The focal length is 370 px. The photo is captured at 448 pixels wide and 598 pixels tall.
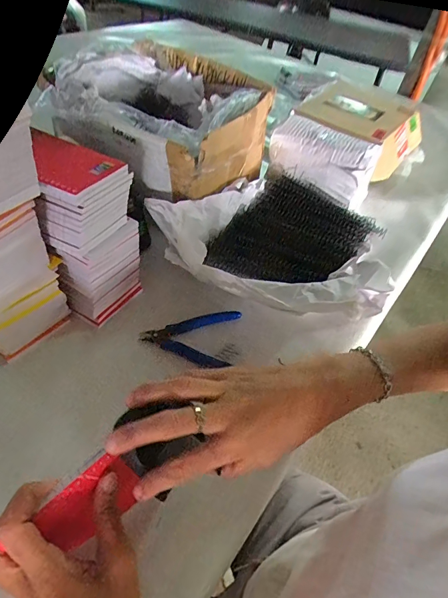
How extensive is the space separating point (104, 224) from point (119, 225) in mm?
30

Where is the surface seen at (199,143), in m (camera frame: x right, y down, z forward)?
(-0.032, -0.197, 0.470)

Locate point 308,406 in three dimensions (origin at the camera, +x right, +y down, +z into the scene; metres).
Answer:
(0.065, 0.083, 0.286)

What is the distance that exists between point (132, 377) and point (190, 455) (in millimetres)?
168

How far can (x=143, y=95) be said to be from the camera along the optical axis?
0.69m

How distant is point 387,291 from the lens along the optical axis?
1.677 ft

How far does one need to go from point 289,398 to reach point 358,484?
3.650ft

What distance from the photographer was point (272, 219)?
1.875 ft

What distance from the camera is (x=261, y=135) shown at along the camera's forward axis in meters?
0.63

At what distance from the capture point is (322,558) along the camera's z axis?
28.6 centimetres

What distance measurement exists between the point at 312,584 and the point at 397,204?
64.8 centimetres

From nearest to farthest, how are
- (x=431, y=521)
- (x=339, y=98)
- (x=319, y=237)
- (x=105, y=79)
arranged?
(x=431, y=521)
(x=319, y=237)
(x=105, y=79)
(x=339, y=98)

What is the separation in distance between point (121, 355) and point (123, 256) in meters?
0.12

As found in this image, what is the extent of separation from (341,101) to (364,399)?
2.737 feet

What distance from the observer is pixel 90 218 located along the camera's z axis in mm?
382

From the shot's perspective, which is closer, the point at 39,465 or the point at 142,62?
the point at 39,465

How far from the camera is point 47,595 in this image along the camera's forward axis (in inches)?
9.17

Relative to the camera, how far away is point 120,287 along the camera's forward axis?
45.8cm

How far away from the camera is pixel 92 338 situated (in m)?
0.45

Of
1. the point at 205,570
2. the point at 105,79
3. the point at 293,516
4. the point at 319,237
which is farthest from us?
the point at 105,79

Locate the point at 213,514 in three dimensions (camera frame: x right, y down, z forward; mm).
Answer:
(-10, 188, 326)

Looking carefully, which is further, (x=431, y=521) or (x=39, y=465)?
(x=39, y=465)

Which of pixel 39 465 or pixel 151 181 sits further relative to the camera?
pixel 151 181
